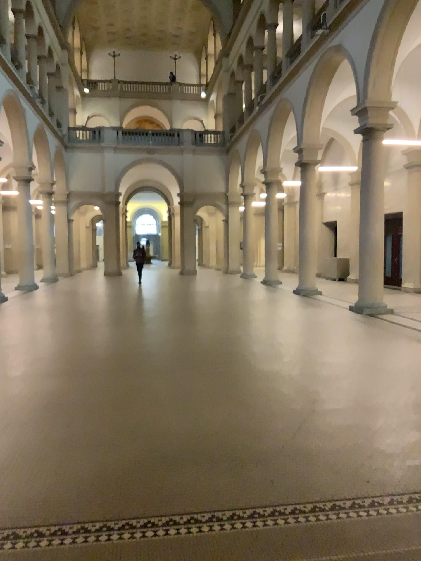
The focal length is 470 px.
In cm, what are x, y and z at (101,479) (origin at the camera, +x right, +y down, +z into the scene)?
(-72, 136, 310)

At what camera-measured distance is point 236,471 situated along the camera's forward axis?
321 centimetres

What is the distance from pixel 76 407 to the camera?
173 inches

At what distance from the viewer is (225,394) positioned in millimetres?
4742

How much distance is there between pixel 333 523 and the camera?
8.58 feet

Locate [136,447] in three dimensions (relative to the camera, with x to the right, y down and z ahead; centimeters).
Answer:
(-56, 132, 359)

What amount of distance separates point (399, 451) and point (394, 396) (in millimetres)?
1205

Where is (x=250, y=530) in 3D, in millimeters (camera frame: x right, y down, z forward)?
(220, 1395, 2557)

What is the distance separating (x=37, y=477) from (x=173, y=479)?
91cm

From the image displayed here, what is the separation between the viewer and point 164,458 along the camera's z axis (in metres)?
3.41

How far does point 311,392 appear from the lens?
4.78m

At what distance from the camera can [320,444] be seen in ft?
11.9

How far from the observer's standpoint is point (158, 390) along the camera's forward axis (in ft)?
16.0

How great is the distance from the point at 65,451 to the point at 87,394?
4.16 ft

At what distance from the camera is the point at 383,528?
8.43 feet
